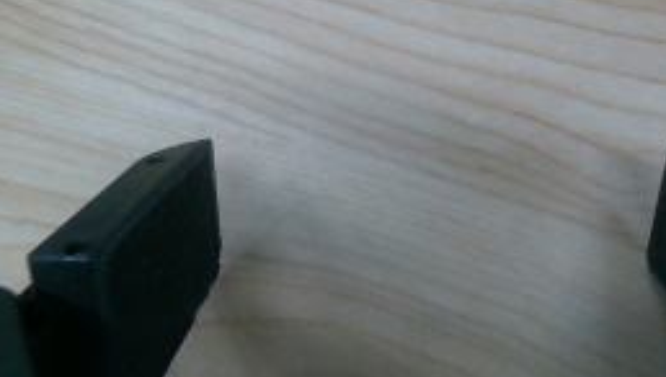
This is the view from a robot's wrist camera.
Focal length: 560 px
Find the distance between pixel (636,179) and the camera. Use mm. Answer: 106 millimetres
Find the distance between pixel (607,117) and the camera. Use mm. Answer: 112 millimetres
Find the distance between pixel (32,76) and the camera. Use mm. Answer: 133 millimetres
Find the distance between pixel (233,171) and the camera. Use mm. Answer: 117 millimetres
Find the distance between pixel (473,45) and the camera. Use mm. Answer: 122 millimetres
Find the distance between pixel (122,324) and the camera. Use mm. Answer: 67 millimetres
